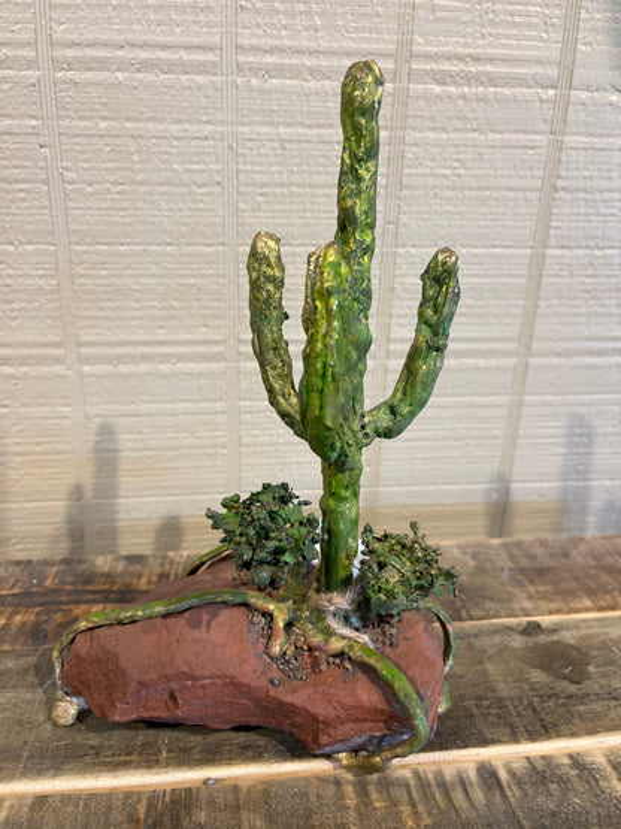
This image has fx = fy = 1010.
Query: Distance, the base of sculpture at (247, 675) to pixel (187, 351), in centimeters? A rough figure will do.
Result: Somewhere around 32cm.
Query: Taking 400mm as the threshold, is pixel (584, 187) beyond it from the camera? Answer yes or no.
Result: yes
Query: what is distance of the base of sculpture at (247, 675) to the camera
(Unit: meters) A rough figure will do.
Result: That's 0.55m.
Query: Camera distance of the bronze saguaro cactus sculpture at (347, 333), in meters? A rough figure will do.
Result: Depth: 0.51m.
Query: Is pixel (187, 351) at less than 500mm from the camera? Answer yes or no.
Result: no
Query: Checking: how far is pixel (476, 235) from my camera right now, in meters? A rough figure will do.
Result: Estimated at 0.80m.
